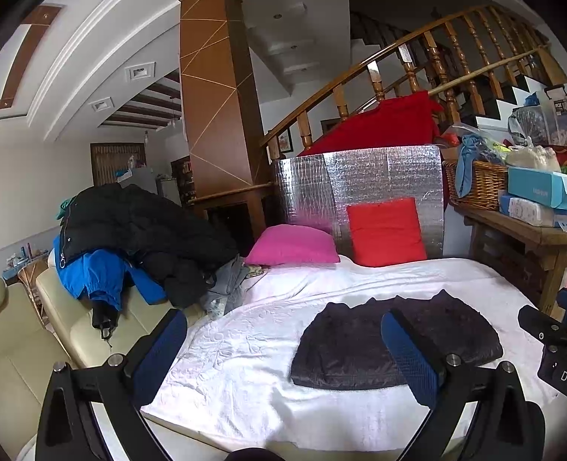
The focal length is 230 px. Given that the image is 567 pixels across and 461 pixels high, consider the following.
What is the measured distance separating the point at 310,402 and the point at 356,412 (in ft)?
0.338

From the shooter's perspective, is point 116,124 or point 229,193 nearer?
point 229,193

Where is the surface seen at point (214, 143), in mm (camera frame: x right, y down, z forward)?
(-383, -485, 1179)

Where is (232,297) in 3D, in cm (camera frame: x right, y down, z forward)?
(-20.2, 26.5, 87.4)

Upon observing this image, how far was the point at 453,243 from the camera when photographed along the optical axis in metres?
1.155

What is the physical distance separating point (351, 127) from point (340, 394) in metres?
1.259

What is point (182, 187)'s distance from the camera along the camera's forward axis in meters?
4.787

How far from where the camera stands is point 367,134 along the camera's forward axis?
1.164 m

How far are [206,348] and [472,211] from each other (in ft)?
4.110

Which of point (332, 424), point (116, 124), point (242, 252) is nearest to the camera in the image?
point (332, 424)

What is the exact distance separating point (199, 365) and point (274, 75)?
409.5 cm

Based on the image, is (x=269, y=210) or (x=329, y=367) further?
(x=269, y=210)

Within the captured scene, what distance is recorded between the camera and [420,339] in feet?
0.255

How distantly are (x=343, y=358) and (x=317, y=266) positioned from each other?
548 mm

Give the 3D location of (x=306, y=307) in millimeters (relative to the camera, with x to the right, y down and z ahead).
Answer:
(83, 277, 795)

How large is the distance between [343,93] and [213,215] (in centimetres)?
106.4

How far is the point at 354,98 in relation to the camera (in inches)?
139.76

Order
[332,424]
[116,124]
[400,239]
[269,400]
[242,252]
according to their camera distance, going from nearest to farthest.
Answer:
[332,424]
[269,400]
[400,239]
[242,252]
[116,124]

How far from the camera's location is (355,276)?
91.9cm

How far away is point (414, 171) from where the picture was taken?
3.676 ft

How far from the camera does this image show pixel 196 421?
36.2 cm

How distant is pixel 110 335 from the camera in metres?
0.477

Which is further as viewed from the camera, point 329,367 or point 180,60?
point 180,60
